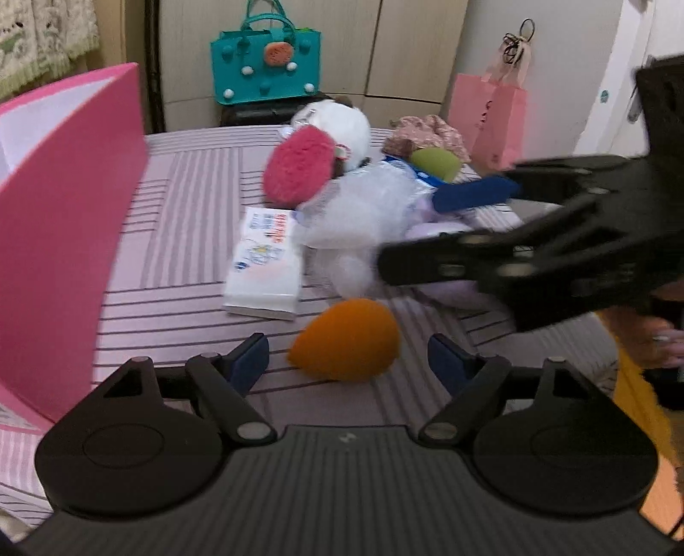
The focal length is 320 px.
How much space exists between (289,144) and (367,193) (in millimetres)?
76

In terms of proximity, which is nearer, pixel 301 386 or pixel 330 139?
pixel 301 386

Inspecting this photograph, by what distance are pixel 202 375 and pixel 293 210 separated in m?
0.156

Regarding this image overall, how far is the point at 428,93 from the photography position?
1.092 m

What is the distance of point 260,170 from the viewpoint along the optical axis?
0.291 m

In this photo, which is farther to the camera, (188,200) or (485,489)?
(188,200)

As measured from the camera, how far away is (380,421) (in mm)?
142

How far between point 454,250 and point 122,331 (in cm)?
17.9

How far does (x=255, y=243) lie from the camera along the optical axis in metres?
0.188

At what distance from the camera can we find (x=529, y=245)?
85 mm

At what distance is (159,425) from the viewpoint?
5.3cm

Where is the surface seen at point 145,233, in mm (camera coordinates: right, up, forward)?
(-152, 23, 208)

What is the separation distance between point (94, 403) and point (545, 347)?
0.798 feet

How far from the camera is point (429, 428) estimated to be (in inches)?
2.37

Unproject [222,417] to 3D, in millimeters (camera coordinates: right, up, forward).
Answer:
(-28, -35, 62)

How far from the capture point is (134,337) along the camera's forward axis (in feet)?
0.489

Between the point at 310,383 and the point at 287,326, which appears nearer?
the point at 310,383

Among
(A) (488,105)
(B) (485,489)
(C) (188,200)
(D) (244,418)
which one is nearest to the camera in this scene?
(B) (485,489)

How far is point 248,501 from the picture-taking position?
0.121ft

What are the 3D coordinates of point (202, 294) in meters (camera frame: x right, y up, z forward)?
(-0.087, -0.019, 0.180)

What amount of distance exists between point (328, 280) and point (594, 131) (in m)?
0.826

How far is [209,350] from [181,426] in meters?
0.108

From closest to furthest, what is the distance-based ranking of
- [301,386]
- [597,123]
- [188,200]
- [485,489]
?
[485,489] < [301,386] < [188,200] < [597,123]
